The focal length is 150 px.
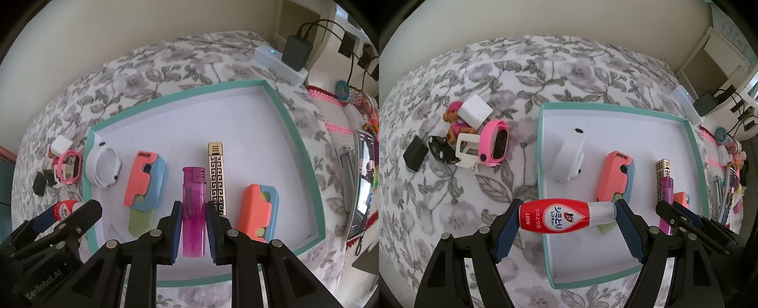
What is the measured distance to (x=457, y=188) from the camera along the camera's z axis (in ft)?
0.531

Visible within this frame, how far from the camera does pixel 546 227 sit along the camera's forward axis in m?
0.096

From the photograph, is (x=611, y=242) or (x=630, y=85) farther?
(x=630, y=85)

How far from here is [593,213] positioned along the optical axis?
0.328ft

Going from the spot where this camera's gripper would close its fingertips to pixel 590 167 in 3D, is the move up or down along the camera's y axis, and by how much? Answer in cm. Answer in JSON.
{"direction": "up", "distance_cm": 2.9}

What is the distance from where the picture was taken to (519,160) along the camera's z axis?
0.610ft

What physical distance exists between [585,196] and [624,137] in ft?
0.366

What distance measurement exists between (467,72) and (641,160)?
394mm

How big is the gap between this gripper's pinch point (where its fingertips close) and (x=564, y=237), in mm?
64

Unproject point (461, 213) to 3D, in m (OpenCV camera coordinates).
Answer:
(-0.147, 0.069, 0.152)

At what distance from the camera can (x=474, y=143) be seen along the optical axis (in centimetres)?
17.7

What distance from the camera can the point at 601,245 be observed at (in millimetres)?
161

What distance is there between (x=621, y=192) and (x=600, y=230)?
53mm

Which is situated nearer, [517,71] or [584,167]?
[584,167]

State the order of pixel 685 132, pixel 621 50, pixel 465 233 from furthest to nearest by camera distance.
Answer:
1. pixel 621 50
2. pixel 685 132
3. pixel 465 233

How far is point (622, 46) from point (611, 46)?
5.3 cm

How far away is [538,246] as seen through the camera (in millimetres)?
155

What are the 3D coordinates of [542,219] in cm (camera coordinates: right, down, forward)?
(-1.8, 4.0, 9.5)

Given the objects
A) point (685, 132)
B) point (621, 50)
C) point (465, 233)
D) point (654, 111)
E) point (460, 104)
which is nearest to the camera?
point (465, 233)

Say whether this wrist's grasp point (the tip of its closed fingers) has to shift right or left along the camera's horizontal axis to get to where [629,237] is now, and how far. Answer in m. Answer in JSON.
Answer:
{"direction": "right", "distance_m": 0.040}

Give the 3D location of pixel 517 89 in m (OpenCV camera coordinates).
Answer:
(-0.088, -0.127, 0.220)

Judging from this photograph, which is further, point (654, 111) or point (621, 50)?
point (621, 50)

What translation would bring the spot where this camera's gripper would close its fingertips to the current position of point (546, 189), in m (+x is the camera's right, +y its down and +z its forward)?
(-0.027, -0.002, 0.044)

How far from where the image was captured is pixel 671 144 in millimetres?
223

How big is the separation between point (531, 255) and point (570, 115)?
19.9 centimetres

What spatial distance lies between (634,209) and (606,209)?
10.4cm

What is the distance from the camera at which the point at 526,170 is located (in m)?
0.183
